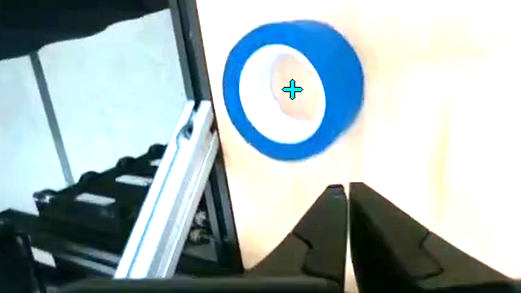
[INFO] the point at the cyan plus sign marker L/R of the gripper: left
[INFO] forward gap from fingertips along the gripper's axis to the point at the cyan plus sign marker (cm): 9.2
